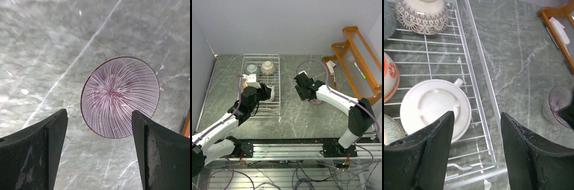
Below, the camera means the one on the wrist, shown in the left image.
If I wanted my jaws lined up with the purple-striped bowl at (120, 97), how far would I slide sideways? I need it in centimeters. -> 2.7 centimeters right
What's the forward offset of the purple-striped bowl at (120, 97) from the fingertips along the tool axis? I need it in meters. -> around 0.075 meters
